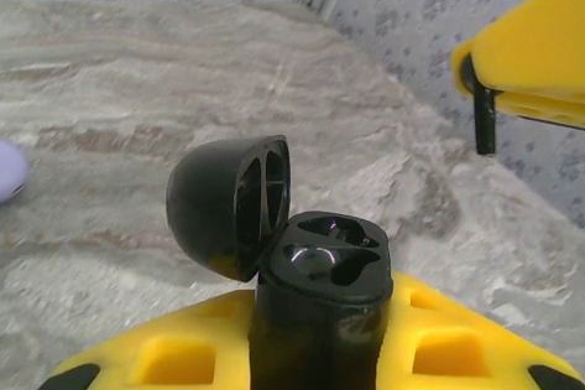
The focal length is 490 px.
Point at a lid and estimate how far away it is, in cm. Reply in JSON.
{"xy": [229, 190], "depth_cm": 6.6}
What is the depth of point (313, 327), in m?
0.06
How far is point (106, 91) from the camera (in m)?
0.42
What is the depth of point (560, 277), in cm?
47.6
